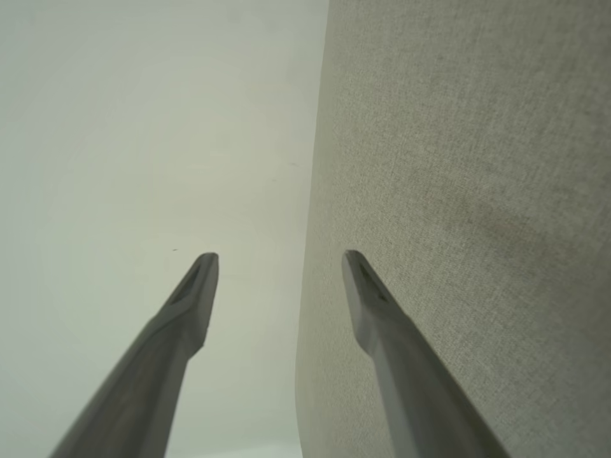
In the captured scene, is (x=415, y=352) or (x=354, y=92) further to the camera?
(x=354, y=92)

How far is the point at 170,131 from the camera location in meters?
0.555

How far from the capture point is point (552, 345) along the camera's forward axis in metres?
0.113

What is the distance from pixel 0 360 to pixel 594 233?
1.125 m

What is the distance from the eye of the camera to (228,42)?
20.00 inches

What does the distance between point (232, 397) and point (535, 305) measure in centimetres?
106.3

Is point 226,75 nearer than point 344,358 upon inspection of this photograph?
No

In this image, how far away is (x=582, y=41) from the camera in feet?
0.326

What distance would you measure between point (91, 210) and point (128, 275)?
16.4 cm

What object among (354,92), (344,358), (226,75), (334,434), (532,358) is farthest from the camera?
(226,75)

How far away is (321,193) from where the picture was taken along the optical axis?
0.358 meters

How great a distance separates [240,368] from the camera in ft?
2.975

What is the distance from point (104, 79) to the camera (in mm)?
500

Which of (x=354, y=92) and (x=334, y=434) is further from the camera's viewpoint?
(x=334, y=434)

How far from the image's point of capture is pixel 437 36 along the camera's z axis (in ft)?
0.526

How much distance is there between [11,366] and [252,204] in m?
0.777

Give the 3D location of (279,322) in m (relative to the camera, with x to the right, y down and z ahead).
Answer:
(-0.070, 0.256, 0.834)

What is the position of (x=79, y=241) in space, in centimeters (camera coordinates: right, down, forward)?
(-46.4, 2.4, 61.2)

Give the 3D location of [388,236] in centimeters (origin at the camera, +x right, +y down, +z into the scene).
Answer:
(5.5, 0.5, 20.9)

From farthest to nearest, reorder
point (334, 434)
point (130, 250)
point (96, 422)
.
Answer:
1. point (130, 250)
2. point (334, 434)
3. point (96, 422)

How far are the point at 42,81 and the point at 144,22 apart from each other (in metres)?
0.190

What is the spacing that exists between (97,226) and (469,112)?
2.214 feet

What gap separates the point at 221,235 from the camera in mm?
675
